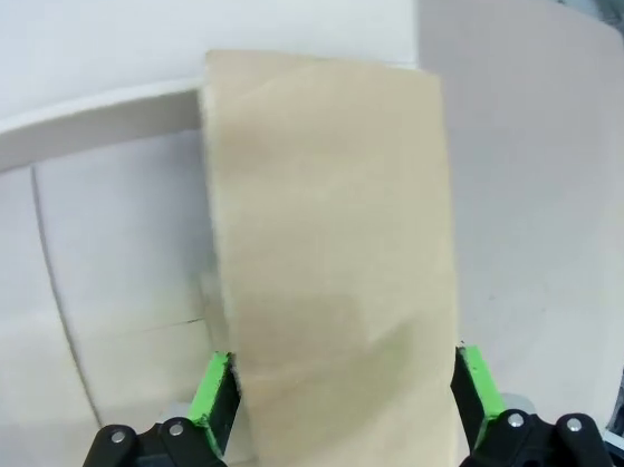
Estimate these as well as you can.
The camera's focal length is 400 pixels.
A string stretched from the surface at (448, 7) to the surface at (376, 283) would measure 0.270 m.
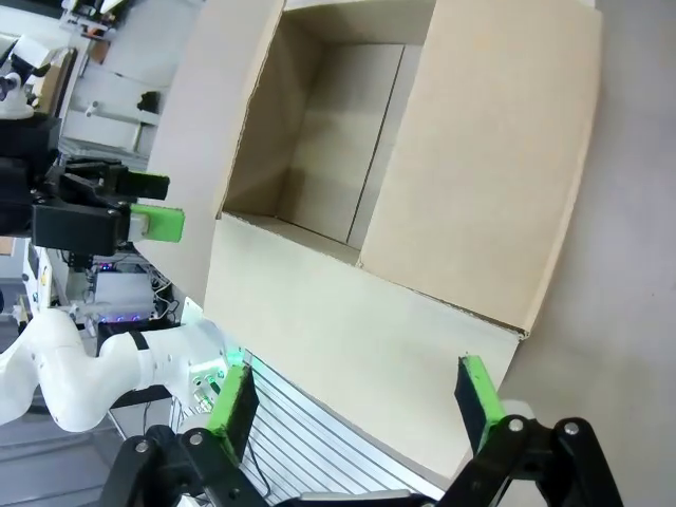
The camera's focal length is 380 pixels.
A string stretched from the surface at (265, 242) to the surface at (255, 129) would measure 0.145 m.
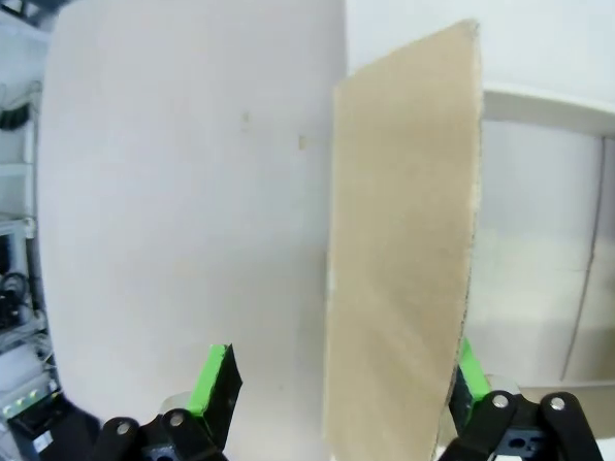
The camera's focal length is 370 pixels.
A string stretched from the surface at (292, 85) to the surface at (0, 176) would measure 1.806 m.
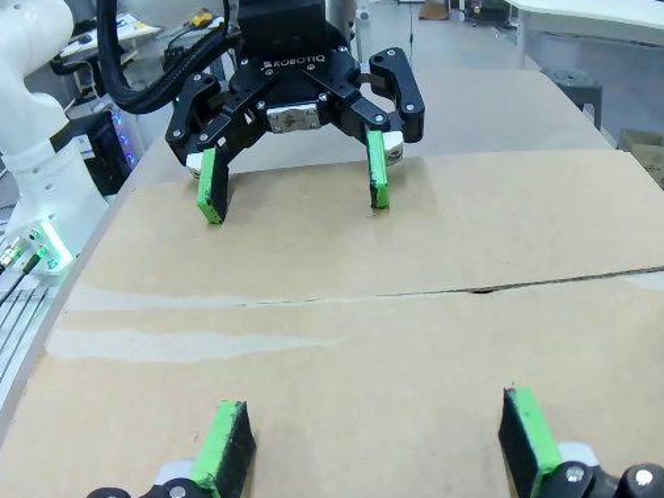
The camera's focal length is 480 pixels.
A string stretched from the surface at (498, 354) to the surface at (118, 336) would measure 0.156 m.
